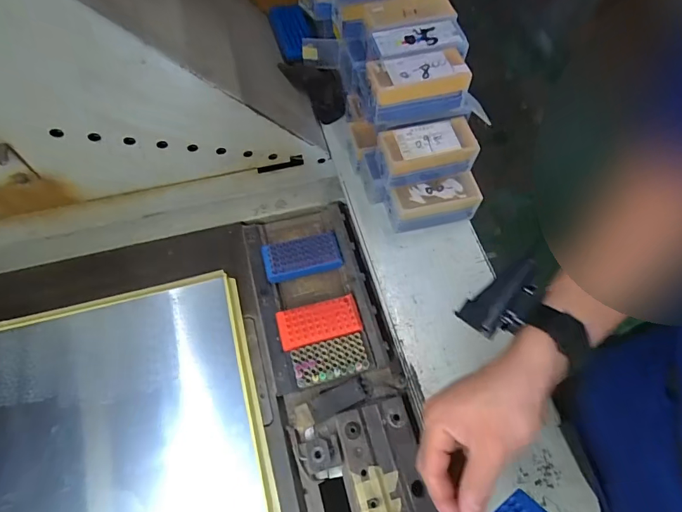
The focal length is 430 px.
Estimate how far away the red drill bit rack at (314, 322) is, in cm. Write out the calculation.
Edge pixels: (278, 333), (358, 310)
Actual size: about 11.6 cm
Apparent size = sqrt((358 - 278)^2 + (333 - 310)^2) = 83 px
Distance from the camera = focal length * actual size / apparent size = 430 * 11.6 / 83 = 60.1 cm
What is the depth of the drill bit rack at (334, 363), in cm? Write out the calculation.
Edge pixels: (293, 370), (367, 350)
Actual size: about 10.4 cm
Apparent size = sqrt((367 - 293)^2 + (370 - 350)^2) = 77 px
Distance from the camera = focal length * actual size / apparent size = 430 * 10.4 / 77 = 58.1 cm
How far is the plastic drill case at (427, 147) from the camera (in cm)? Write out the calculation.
Edge pixels: (378, 161), (477, 141)
Actual size: about 13.6 cm
Apparent size = sqrt((477 - 378)^2 + (161 - 141)^2) = 101 px
Distance from the camera = focal length * actual size / apparent size = 430 * 13.6 / 101 = 57.9 cm
